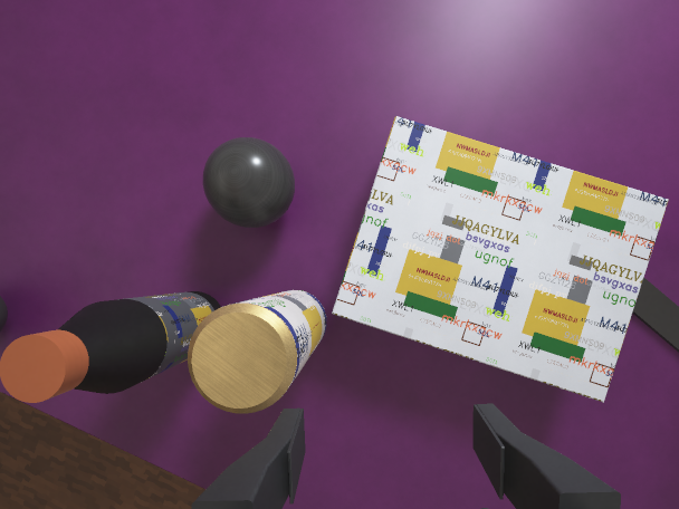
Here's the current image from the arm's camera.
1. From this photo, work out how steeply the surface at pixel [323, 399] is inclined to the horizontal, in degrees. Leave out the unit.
0
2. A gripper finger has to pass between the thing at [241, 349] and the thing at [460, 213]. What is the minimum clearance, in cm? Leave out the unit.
1.1
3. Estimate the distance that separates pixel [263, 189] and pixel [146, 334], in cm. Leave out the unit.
11.4
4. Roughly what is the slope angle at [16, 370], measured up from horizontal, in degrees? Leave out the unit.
0
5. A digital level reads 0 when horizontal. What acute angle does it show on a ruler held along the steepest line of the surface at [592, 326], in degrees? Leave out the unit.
0
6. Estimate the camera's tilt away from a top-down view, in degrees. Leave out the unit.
5
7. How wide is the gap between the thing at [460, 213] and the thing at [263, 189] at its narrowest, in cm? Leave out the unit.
5.7
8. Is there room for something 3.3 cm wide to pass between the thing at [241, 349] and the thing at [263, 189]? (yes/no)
Yes
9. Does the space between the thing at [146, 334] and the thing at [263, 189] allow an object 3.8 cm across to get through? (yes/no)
Yes
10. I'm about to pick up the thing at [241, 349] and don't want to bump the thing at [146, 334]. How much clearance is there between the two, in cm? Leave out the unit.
3.4
